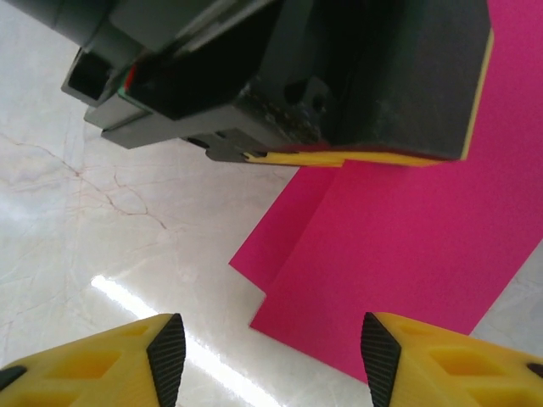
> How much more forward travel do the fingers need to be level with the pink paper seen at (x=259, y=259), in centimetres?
5.3 centimetres.
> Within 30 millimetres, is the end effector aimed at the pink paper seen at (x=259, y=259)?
Yes.
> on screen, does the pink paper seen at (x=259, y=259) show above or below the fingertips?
Above.
